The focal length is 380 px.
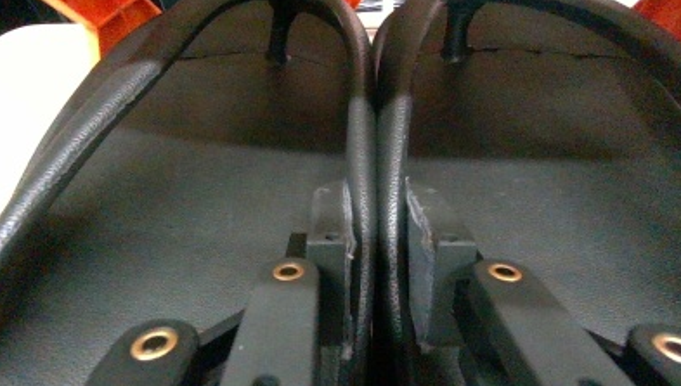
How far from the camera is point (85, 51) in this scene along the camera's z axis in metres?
0.343

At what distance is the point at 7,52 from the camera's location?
0.351 m

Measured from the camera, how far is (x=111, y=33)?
16.8 centimetres

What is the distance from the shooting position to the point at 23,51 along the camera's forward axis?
35.1cm

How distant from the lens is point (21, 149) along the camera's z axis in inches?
9.62

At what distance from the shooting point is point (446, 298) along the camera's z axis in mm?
79

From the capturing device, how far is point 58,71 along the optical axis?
0.317 metres

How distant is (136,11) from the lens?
7.25 inches
